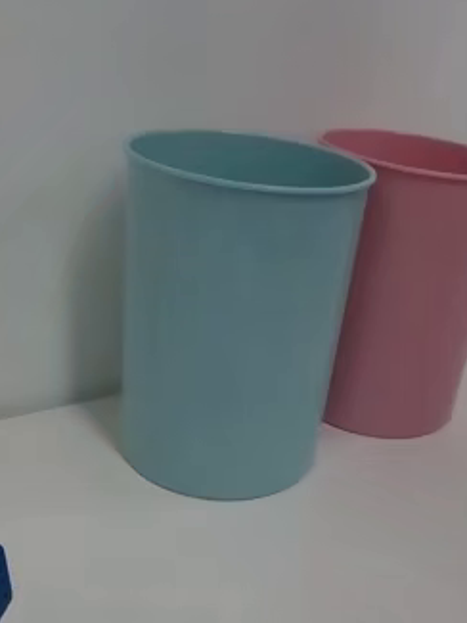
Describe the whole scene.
A light teal bin and a pink bin stand side by side on a white surface in front of a plain pale wall. The pink one is partly hidden behind the teal one and cut off by the right edge of the photo. A small piece of something dark blue shows at the lower left edge.
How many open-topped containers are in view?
There are two open-topped containers.
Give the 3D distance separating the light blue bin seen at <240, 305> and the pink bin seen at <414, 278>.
16.5 centimetres
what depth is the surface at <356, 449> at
58.6 centimetres
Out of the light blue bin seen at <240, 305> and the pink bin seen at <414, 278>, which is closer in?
The light blue bin
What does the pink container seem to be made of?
Smooth plastic or painted metal
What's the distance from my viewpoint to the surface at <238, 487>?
50.1 centimetres
